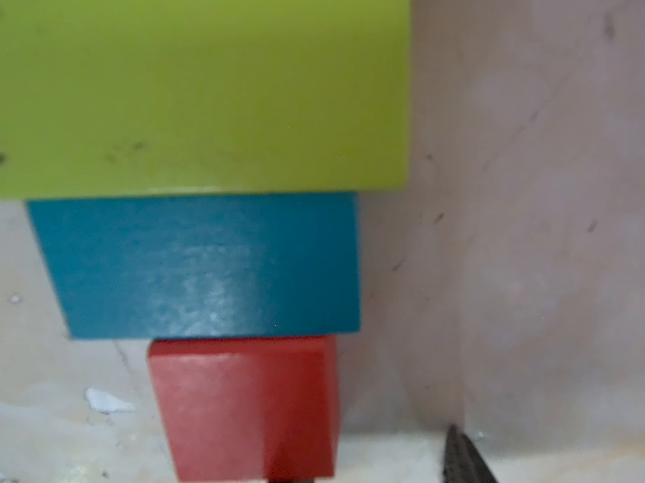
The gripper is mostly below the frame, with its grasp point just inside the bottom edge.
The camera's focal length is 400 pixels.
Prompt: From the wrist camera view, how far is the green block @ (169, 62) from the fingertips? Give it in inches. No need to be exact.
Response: 3

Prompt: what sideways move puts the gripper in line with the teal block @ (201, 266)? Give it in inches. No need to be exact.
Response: 1 left

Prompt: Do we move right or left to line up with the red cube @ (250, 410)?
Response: left

